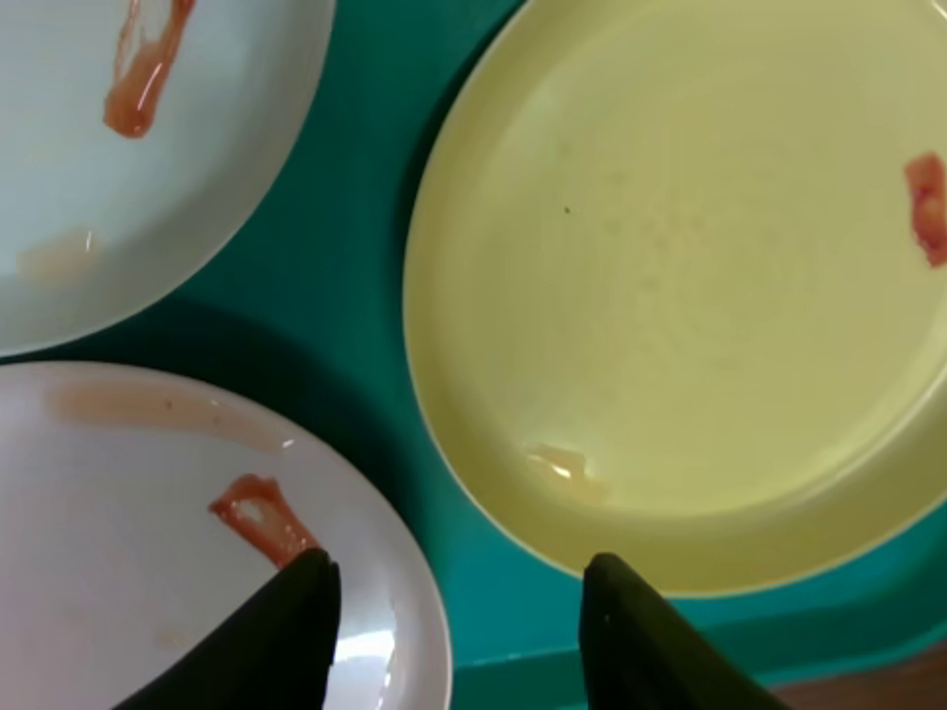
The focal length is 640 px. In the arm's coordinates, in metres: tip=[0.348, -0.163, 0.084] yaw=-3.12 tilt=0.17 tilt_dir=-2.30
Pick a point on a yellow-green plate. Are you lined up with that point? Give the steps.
Yellow-green plate: at (734, 279)
Going straight down, the gripper lands at: (425, 397)
Error right in the image ≈ 0.088 m
Error up in the image ≈ 0.026 m
Image right, in the arm's axes = (cos(yaw), sin(yaw)) = (cos(-3.12), sin(-3.12)) = (-1.000, -0.022)
Image up, in the arm's axes = (-sin(yaw), cos(yaw)) = (0.022, -1.000)
Move = error right × image right + error up × image up = 0.088 × (-1.000, -0.022) + 0.026 × (0.022, -1.000) = (-0.087, -0.028) m
Goal = tip + move = (0.348, -0.163) + (-0.087, -0.028) = (0.261, -0.191) m
Length of the move = √((-0.087)² + (-0.028)²) = 0.091 m
Lined up (within 0.02 m)? 0.091 ≥ 0.02, so no
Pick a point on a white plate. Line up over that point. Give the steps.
White plate: at (46, 553)
Going straight down, the gripper lands at: (425, 397)
Error right in the image ≈ -0.109 m
Error up in the image ≈ -0.051 m
Image right, in the arm's axes = (cos(yaw), sin(yaw)) = (cos(-3.12), sin(-3.12)) = (-1.000, -0.022)
Image up, in the arm's axes = (-sin(yaw), cos(yaw)) = (0.022, -1.000)
Move = error right × image right + error up × image up = -0.109 × (-1.000, -0.022) + (-0.051) × (0.022, -1.000) = (0.108, 0.053) m
Goal = tip + move = (0.348, -0.163) + (0.108, 0.053) = (0.456, -0.110) m
Length of the move = √(0.108² + 0.053²) = 0.120 m
Lined up to begin with (within 0.02 m)? 0.120 ≥ 0.02, so no
